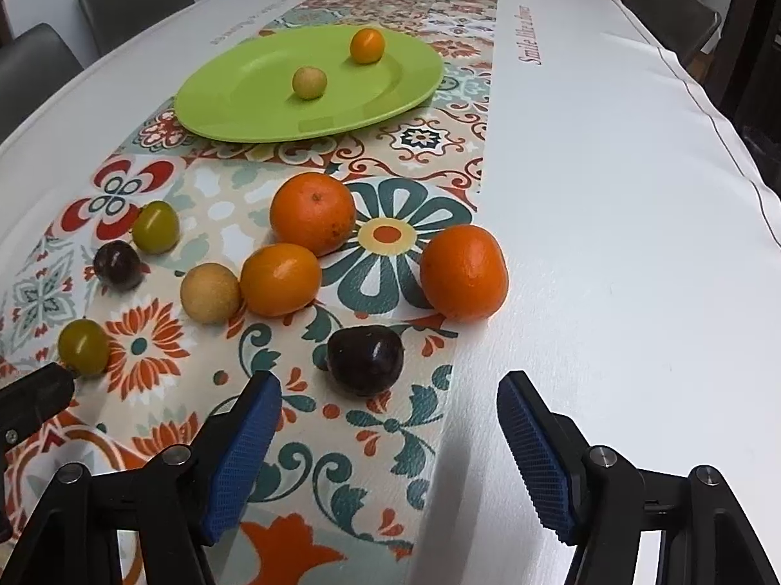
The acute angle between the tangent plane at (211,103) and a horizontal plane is 20°.
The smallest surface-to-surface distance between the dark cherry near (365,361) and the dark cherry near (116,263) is 0.11 m.
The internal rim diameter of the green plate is 0.19 m.
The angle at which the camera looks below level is 56°.
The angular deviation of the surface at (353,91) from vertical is 88°.
